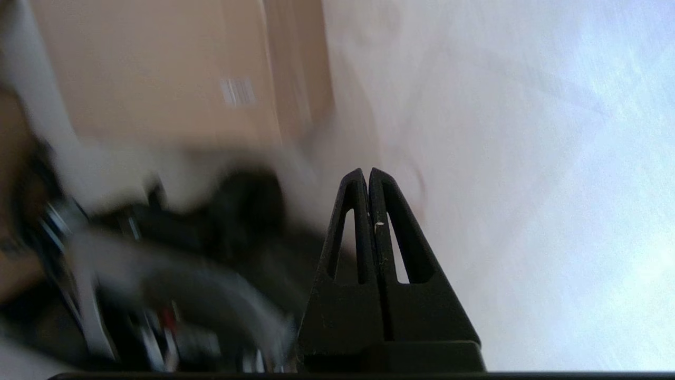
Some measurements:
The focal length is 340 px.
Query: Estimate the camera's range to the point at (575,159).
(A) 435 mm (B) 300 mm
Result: (A)
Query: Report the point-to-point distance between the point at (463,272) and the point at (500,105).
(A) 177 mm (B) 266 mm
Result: (B)
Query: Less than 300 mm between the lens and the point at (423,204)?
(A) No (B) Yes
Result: (A)
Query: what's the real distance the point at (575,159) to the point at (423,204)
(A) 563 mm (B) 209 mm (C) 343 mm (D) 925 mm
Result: (B)
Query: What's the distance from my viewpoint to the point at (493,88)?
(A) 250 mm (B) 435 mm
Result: (B)
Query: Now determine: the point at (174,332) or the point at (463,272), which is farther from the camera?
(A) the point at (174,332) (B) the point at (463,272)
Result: (B)
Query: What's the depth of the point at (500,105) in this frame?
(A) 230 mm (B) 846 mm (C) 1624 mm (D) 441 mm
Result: (D)
